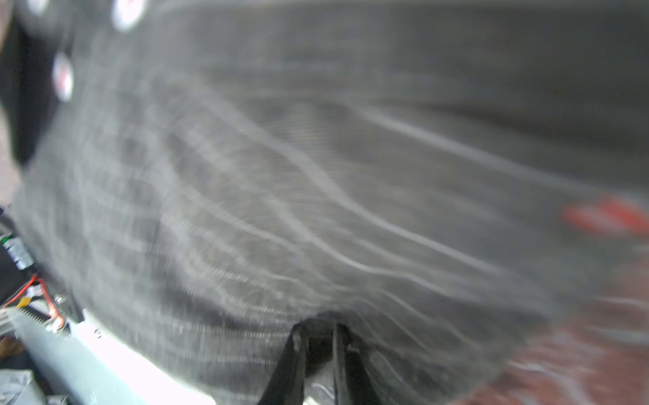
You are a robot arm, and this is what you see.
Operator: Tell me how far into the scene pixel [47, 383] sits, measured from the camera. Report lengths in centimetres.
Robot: About 41.8 centimetres
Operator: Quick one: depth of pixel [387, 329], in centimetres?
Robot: About 8.5 centimetres
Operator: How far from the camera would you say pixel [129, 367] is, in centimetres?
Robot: About 22.0 centimetres
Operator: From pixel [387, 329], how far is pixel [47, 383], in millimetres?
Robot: About 673 millimetres
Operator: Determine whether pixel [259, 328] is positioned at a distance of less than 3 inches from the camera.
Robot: No
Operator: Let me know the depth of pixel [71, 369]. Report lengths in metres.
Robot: About 0.340 metres
